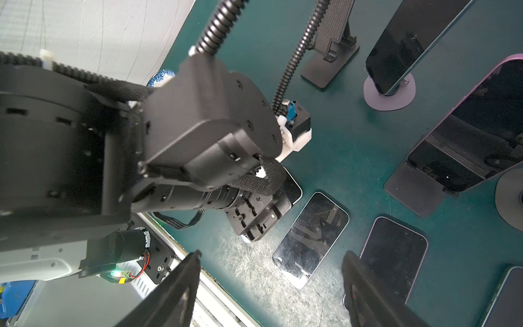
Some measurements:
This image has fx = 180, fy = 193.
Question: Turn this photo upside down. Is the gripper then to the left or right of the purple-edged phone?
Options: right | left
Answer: right

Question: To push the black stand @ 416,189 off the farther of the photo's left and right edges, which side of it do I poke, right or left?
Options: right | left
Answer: right

